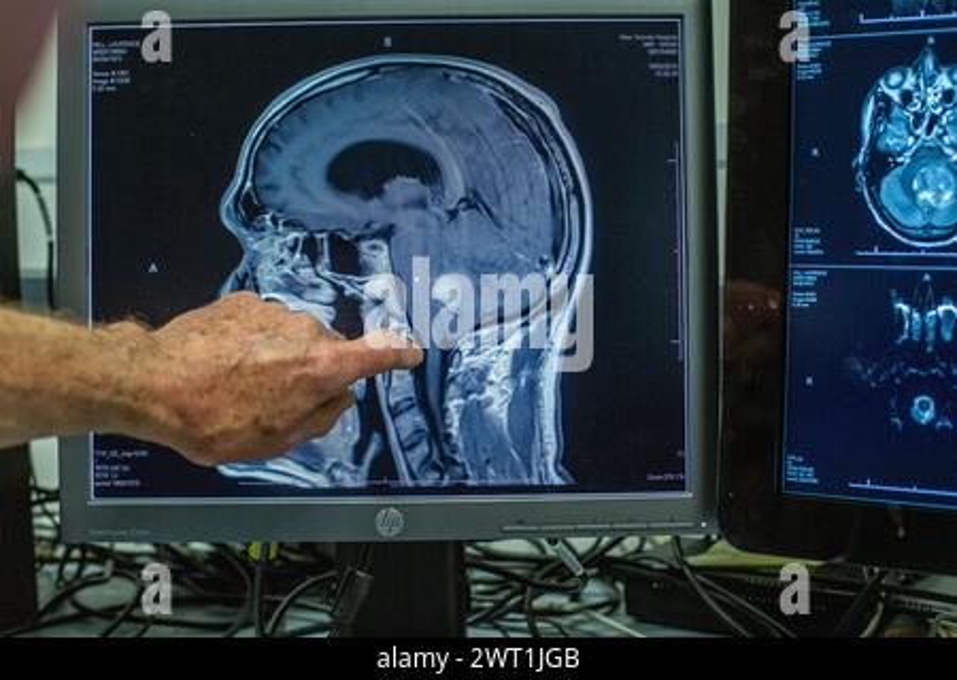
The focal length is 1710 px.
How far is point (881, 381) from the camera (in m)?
1.05
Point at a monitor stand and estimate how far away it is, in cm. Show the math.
Pixel: (413, 591)
Edges: (368, 593), (466, 589)
Size in the image = sqrt((466 - 368)**2 + (593 - 589)**2) = 98 px
Actual size ~ 6.4 cm
Distance from the camera = focal length * actual size / size in the image = 1710 * 6.4 / 98 = 111.7 cm
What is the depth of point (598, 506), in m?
1.09
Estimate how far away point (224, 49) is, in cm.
110.6
